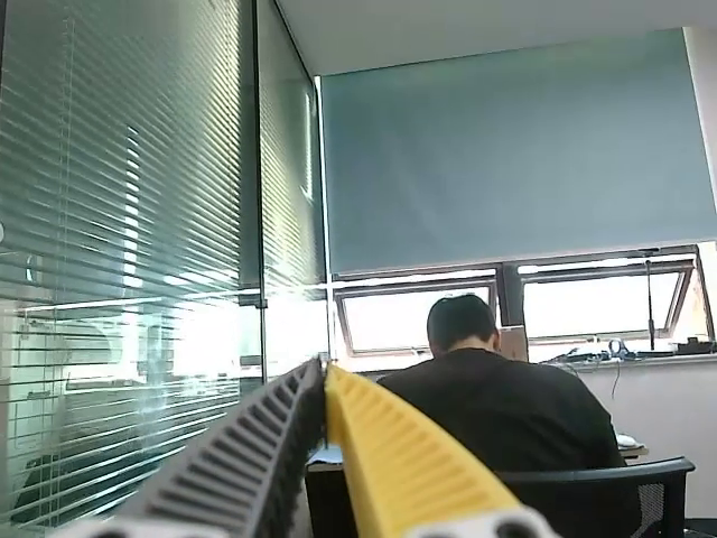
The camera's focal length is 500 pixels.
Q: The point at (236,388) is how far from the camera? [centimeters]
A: Approximately 137.4 cm
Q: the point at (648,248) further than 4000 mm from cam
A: No
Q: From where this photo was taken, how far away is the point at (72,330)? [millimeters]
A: Approximately 813 mm
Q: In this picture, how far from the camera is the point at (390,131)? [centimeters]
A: Approximately 269.7 cm
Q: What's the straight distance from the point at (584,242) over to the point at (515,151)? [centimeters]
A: Approximately 56.0 cm
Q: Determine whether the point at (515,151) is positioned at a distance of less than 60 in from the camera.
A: No
